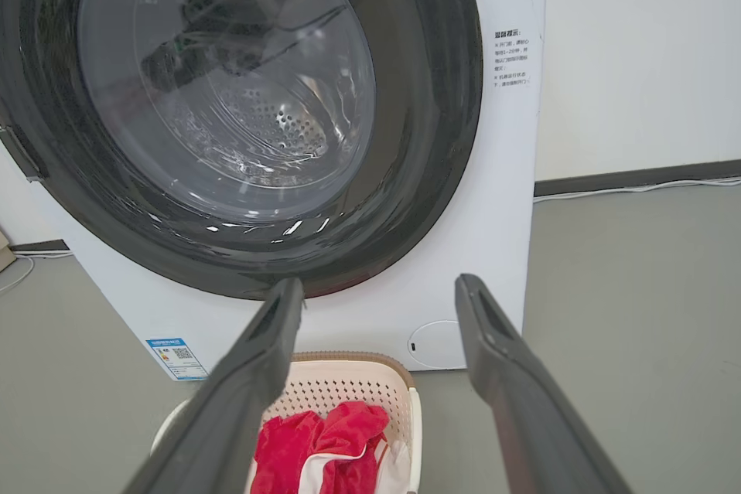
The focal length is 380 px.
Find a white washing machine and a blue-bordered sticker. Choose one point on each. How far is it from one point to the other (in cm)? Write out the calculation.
White washing machine: pixel (261, 97), depth ≈ 44.8 cm
Blue-bordered sticker: pixel (172, 349), depth ≈ 65.2 cm
Gap in the image plane ≈ 40.8 cm
Depth gap = 65.2 − 44.8 = 20.4 cm
Distance = √(gap in the image plane² + depth gap²) = √(40.8² + 20.4²) = 45.6 cm
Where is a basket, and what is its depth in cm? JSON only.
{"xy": [332, 378], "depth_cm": 55.5}
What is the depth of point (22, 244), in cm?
123.3
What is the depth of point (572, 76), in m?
0.86
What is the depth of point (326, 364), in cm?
54.5
